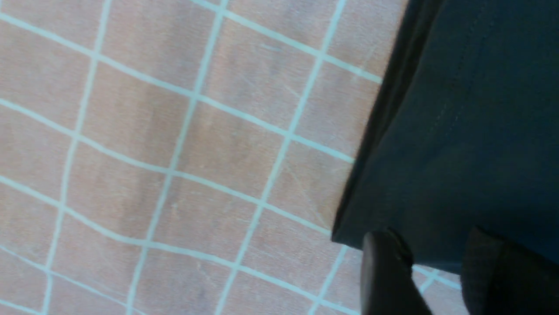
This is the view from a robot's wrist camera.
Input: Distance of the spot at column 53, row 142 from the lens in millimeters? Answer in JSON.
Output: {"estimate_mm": 187}
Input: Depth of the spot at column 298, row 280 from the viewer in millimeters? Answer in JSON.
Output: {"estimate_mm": 209}
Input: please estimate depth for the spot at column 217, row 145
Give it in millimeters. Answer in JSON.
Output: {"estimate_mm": 187}
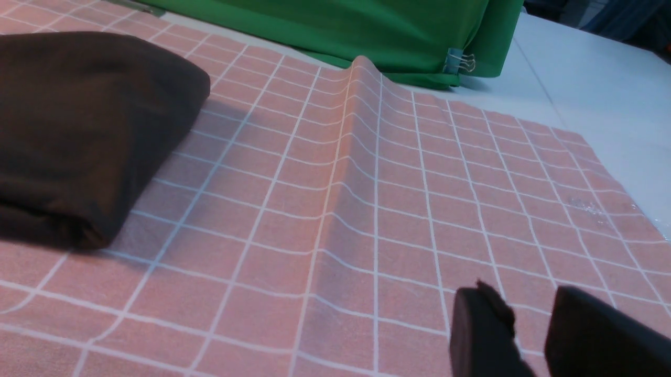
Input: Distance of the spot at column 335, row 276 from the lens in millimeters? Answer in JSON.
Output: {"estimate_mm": 327}
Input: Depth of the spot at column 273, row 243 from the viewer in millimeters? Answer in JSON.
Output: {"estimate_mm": 338}
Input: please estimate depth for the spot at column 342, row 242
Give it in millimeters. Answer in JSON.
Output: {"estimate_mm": 358}
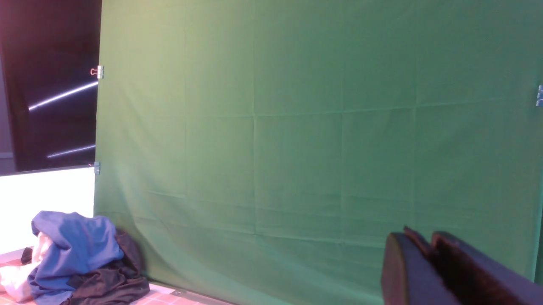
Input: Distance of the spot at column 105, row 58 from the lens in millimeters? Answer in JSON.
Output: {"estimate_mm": 1053}
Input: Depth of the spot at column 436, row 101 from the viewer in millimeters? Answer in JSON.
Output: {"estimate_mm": 650}
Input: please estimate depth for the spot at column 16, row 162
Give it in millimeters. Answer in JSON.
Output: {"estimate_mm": 1167}
